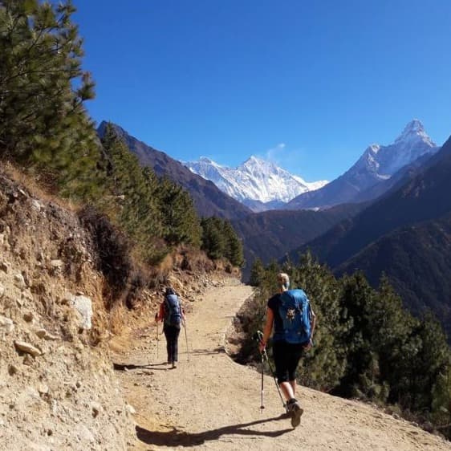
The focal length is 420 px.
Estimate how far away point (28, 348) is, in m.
5.137
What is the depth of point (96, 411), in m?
5.395
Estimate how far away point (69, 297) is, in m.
7.531
